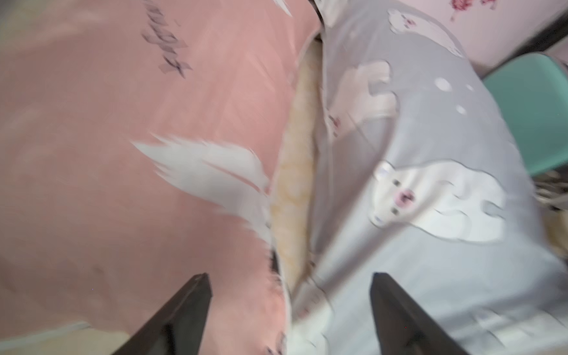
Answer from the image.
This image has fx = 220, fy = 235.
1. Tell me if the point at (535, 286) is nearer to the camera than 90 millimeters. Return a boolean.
false
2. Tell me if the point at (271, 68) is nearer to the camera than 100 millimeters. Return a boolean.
false
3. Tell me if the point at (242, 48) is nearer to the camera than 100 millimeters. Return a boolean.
false
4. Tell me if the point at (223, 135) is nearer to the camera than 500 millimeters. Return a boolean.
true
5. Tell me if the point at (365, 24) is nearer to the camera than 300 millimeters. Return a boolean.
false
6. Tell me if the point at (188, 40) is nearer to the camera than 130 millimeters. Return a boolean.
false
